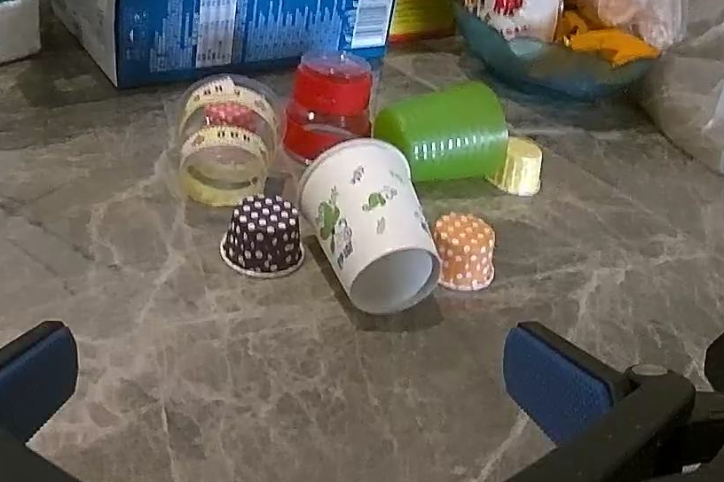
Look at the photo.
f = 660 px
Suppose each object is pasted where the other one was. Is the orange dotted cup located at x=464, y=251 now to the right or left of the dark dotted cup located at x=262, y=236? -> left
If a divider were set up midway between the dark dotted cup located at x=262, y=236 and the orange dotted cup located at x=464, y=251, which compartment would the orange dotted cup located at x=464, y=251 end up in, from the camera's view: left or right? -> right
Which of the two gets the larger horizontal pixel coordinate, the yellow cup located at x=522, y=165 or the red cup located at x=331, y=107? -> the yellow cup
If a gripper meant to grasp the rightmost of the yellow cup located at x=522, y=165 or the red cup located at x=331, y=107 in the image slipped onto the other one, which did it end up grasping? -> the red cup
